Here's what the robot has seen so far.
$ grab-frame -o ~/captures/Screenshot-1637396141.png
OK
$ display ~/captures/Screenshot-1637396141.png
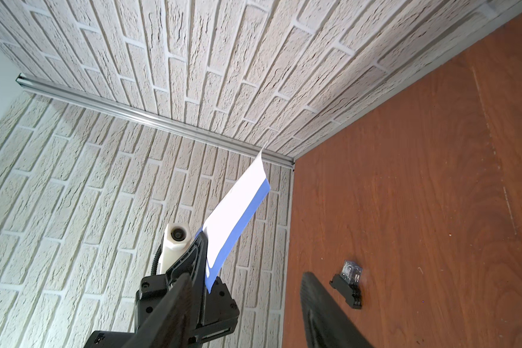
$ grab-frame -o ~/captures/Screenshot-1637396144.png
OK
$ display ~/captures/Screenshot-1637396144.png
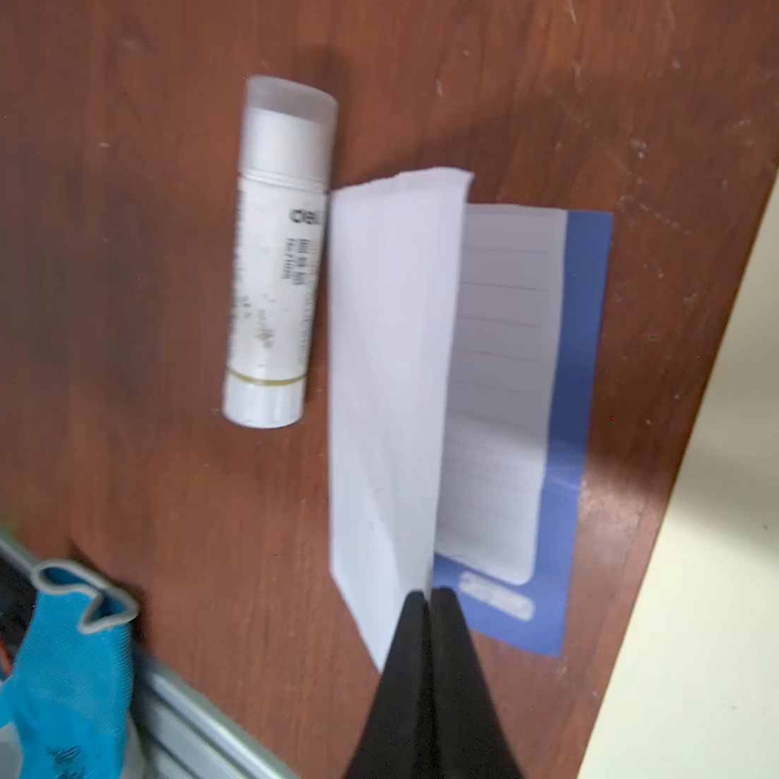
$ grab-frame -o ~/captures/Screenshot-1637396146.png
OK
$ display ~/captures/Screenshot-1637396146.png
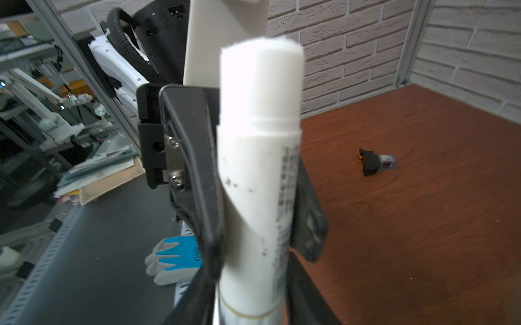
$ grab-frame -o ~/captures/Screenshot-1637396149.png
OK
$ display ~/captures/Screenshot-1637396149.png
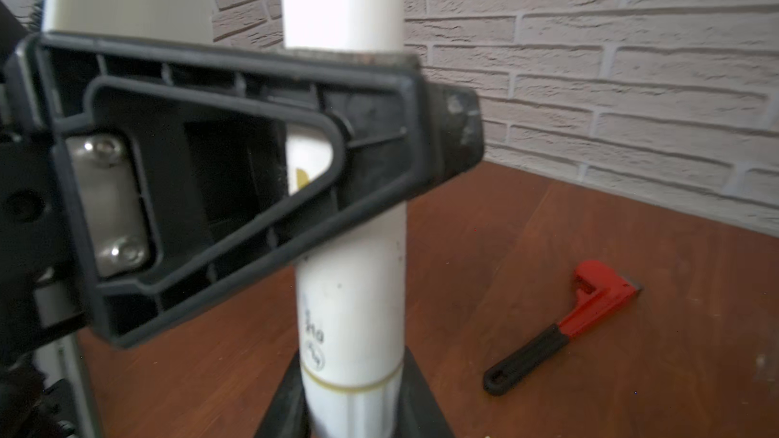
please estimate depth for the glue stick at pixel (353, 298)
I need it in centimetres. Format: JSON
{"answer_cm": 6}
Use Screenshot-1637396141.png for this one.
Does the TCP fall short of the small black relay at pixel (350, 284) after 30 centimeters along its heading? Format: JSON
{"answer": false}
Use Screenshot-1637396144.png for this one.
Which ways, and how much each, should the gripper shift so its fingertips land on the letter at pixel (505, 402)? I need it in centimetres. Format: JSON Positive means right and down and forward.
{"right_cm": 2, "down_cm": -1, "forward_cm": 6}
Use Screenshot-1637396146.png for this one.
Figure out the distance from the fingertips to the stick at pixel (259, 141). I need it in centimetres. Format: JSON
{"answer_cm": 7}
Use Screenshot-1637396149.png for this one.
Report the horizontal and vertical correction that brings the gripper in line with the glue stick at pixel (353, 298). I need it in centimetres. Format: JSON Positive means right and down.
{"right_cm": 0, "down_cm": -4}
